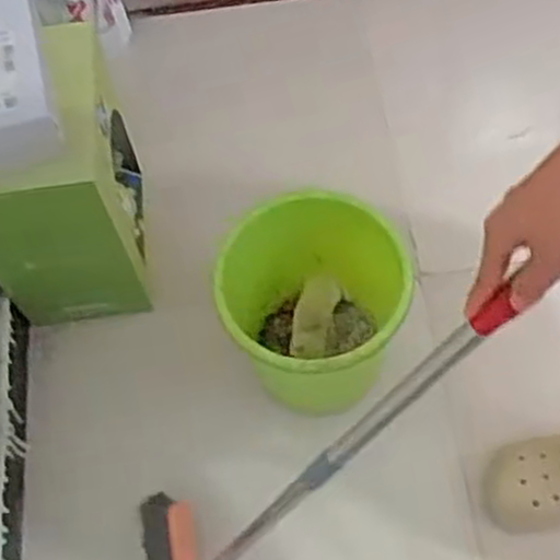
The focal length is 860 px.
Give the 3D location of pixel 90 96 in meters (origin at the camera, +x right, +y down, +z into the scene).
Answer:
(-0.264, -0.255, 1.190)

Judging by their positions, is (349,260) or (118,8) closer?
(349,260)

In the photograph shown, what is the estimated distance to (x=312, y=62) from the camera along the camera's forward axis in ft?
5.120

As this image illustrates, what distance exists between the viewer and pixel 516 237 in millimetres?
489

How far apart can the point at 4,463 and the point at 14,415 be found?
0.077 metres

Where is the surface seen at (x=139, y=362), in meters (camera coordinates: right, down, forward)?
(-0.209, 0.123, 1.293)

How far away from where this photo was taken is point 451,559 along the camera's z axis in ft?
3.644

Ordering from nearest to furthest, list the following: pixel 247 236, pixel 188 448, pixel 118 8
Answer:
pixel 247 236 → pixel 188 448 → pixel 118 8

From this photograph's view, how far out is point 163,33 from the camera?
1.586 m

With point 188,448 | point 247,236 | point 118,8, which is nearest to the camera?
point 247,236

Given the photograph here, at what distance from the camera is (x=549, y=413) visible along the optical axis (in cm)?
129.5

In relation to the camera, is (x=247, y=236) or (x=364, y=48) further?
(x=364, y=48)

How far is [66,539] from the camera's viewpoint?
1.136m

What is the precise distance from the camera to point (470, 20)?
157.9 centimetres

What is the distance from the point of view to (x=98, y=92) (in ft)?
3.909

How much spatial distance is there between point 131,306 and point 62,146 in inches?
15.94

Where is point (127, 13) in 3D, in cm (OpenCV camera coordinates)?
(-27.9, -48.6, 155.3)

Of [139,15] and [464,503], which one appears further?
[139,15]

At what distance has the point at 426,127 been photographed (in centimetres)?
153.0

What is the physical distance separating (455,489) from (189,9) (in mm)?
983

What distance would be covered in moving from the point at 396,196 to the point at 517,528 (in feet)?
1.918

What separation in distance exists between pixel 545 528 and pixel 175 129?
33.39 inches

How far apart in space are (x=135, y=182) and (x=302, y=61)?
0.426m
